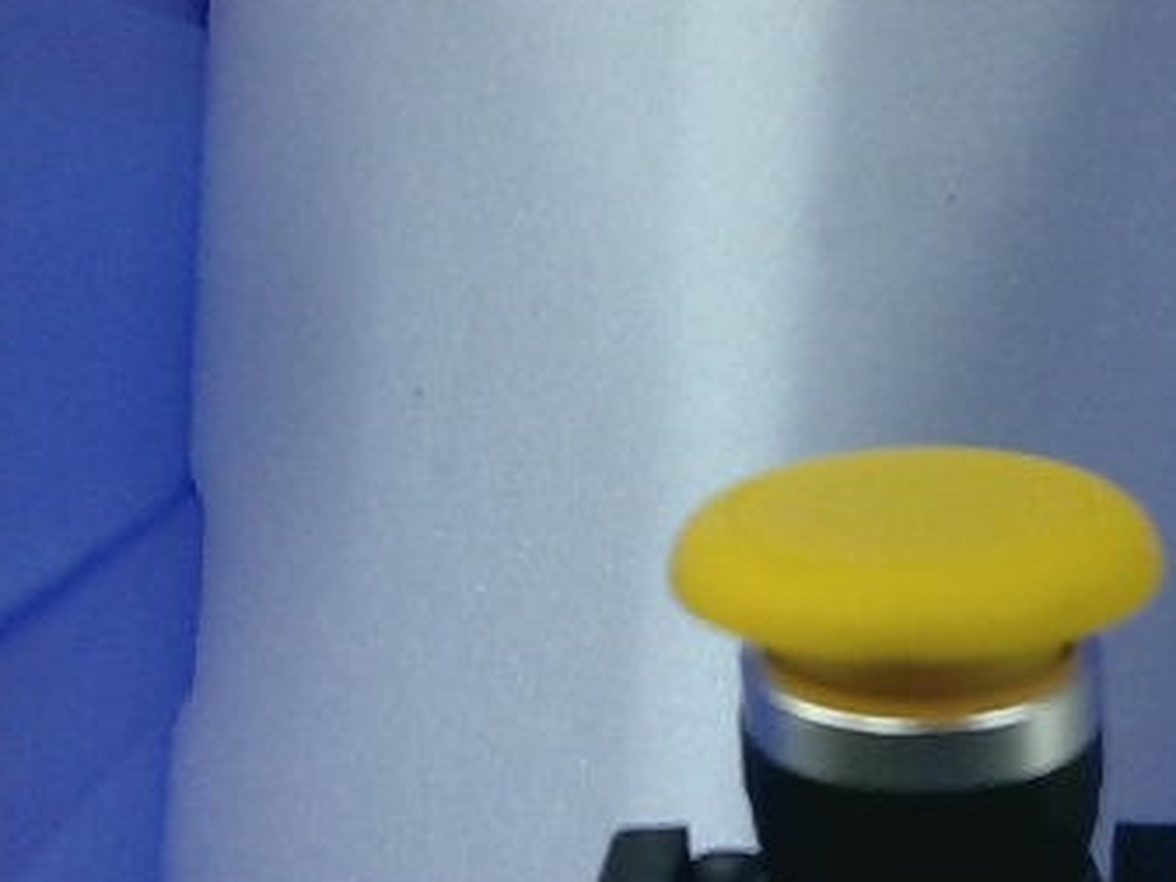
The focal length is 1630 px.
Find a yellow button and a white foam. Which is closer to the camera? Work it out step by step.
Yellow button: at (936, 551), depth ≈ 13.2 cm
White foam: at (743, 61), depth ≈ 25.7 cm
Comparison: 13.2 < 25.7
Answer: yellow button
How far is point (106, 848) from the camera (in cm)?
22.4
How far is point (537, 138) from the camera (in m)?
0.255
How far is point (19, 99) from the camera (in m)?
0.177
